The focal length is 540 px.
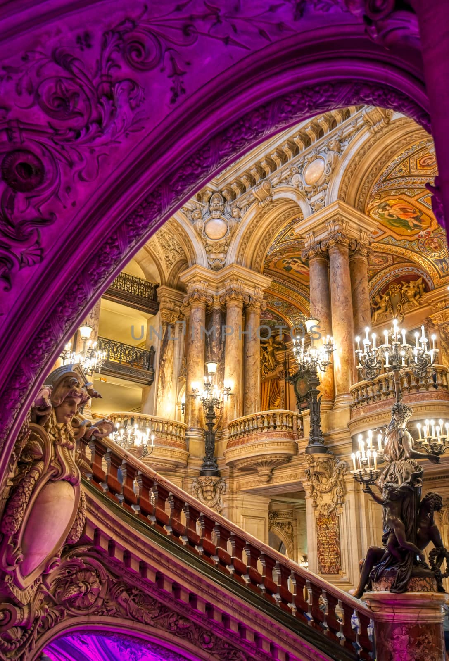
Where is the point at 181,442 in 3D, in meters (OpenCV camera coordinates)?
(-1.18, 3.04, 14.56)

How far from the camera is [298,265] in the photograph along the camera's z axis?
65.5 ft

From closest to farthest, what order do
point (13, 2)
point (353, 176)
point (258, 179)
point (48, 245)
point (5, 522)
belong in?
point (13, 2)
point (48, 245)
point (5, 522)
point (353, 176)
point (258, 179)

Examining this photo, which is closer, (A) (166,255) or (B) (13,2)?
(B) (13,2)

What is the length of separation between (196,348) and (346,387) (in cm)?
553

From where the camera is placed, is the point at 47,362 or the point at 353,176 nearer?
the point at 47,362

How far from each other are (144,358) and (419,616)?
13089 millimetres

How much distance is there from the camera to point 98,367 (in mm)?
13906

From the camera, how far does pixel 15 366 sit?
9.80ft

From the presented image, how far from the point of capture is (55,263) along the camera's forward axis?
9.68 ft

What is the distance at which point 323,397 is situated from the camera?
12.0 metres

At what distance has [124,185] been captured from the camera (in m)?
2.88

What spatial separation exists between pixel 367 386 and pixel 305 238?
4.77 meters

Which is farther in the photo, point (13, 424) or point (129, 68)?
point (13, 424)

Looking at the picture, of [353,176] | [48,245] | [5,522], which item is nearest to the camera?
[48,245]

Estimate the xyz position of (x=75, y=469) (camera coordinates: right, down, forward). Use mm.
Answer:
(-1097, 1026, 3949)

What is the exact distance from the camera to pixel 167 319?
17625mm

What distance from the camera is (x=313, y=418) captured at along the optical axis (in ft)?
37.2

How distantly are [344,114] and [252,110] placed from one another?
11.9 meters

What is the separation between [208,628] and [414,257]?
16645 mm

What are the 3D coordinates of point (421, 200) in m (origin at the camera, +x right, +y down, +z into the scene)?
(5.85, -3.86, 15.98)

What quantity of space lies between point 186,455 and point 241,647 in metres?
9.76

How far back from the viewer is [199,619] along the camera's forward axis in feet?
15.5
